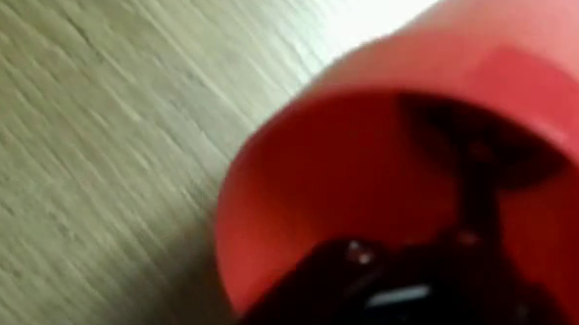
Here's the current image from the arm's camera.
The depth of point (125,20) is 20 cm.
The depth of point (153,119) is 20 cm.
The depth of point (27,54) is 20 cm.
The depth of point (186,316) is 19 cm.
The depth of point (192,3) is 20 cm.
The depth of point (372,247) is 12 cm.
